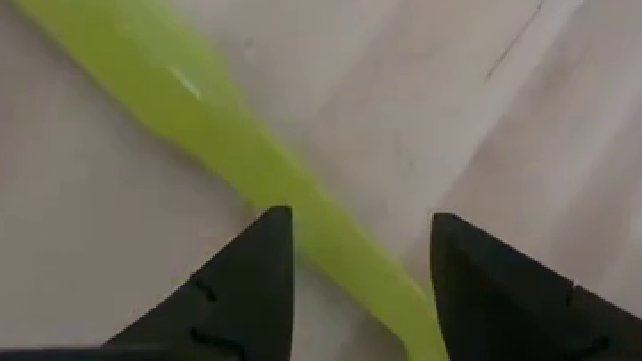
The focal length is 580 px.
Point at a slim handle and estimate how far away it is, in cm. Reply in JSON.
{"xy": [137, 41], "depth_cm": 11.0}
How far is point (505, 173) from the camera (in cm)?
17.0
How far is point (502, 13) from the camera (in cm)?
15.8
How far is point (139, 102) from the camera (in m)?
0.12
